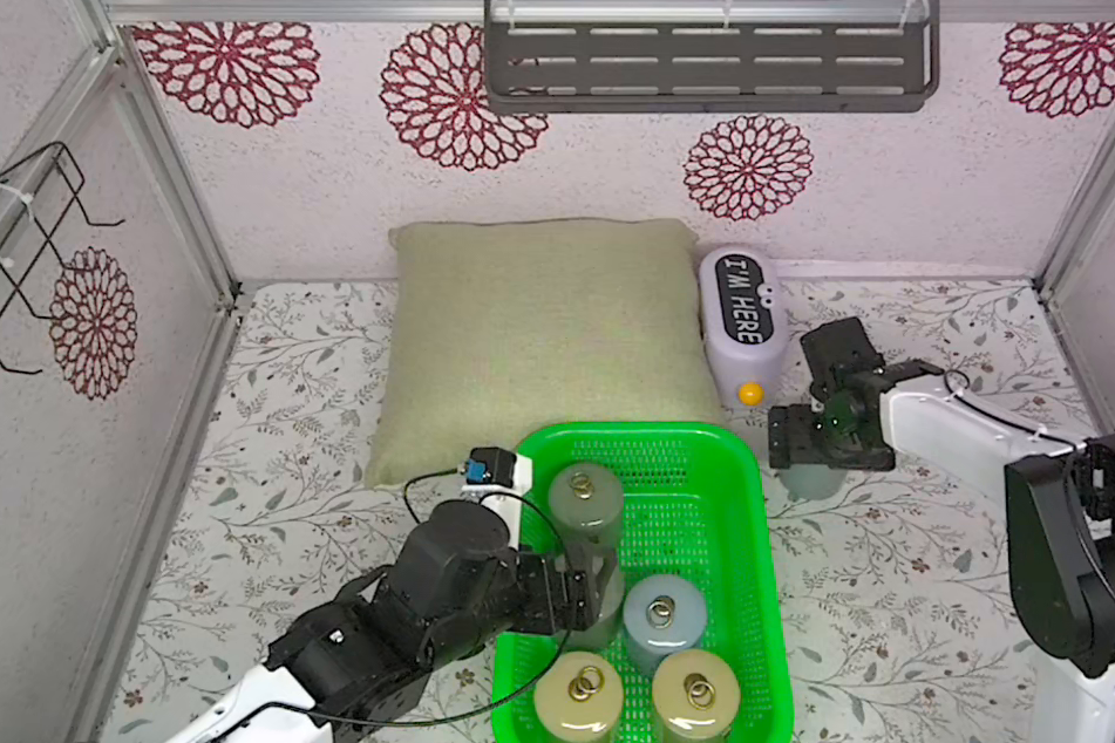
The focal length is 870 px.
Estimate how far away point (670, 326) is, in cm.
103.2
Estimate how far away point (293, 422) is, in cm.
109.2
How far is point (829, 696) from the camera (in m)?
0.876
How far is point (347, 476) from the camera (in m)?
1.044
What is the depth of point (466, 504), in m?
0.614
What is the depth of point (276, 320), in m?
1.206
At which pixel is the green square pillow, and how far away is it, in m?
(584, 322), 1.019 m
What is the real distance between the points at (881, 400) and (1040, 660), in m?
0.229
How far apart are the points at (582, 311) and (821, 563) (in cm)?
39.5
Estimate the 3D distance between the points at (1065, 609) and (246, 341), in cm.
101.6
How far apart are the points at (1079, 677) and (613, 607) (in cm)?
41.4
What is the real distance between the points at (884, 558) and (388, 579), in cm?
60.6
